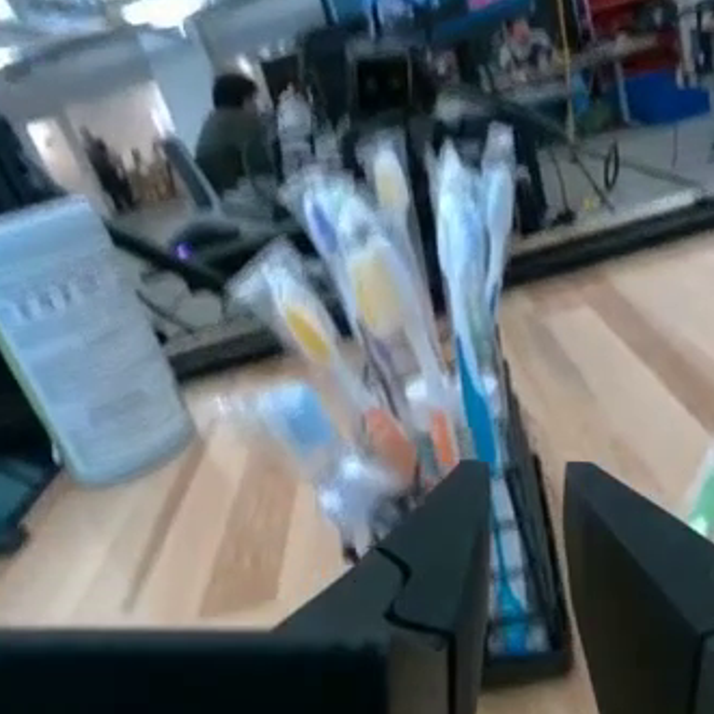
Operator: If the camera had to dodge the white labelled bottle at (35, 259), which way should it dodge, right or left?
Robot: Right.
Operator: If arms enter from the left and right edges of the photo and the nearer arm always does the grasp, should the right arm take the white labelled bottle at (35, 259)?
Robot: No.
